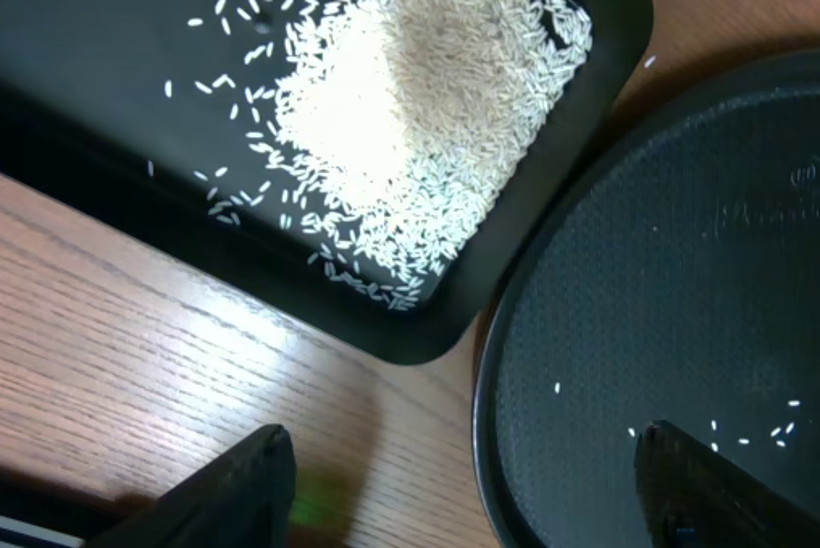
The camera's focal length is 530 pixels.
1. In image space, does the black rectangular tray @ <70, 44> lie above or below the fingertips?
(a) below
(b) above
b
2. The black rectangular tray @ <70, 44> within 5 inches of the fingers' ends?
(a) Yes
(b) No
b
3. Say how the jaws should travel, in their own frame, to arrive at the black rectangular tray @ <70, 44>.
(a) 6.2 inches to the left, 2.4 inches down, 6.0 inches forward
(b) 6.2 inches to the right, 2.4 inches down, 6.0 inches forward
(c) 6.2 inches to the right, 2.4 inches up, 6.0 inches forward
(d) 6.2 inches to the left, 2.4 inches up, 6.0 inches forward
d
